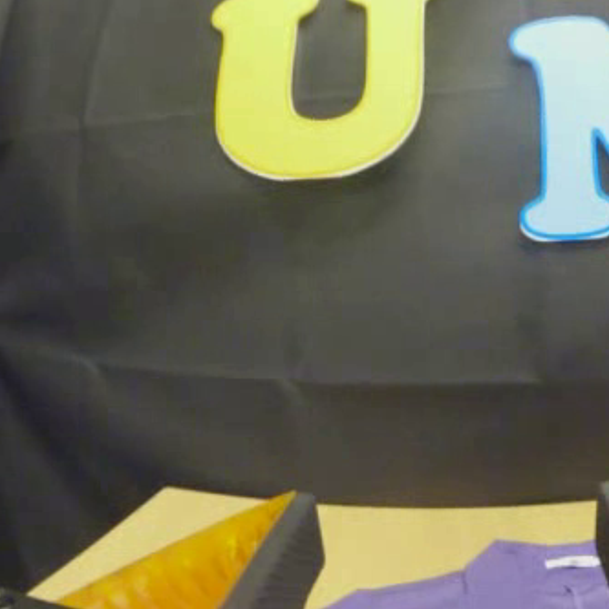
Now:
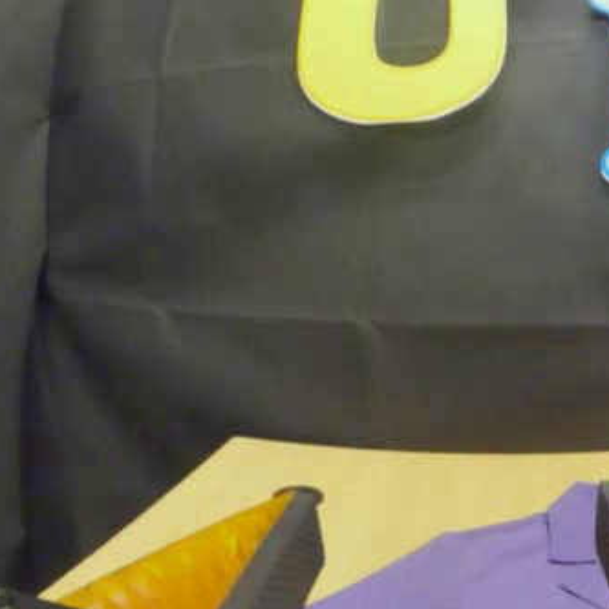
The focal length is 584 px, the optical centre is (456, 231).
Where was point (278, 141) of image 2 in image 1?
[199, 196]
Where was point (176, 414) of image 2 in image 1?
[110, 463]
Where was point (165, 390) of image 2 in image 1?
[99, 440]
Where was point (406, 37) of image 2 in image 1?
[324, 88]
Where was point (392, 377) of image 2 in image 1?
[315, 433]
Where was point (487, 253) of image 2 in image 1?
[404, 310]
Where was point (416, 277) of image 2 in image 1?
[334, 334]
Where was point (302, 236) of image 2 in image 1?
[222, 292]
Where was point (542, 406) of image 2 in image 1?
[466, 462]
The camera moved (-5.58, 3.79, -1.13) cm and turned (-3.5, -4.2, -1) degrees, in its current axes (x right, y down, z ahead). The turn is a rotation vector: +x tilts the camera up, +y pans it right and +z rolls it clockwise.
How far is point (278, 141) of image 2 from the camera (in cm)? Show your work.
Same point in image 1: (199, 196)
Lens distortion: too large to triangulate
Depth ≈ 85.9 cm
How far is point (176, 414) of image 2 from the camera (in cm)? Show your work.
Same point in image 1: (110, 463)
Lens distortion: too large to triangulate
Depth ≈ 89.6 cm
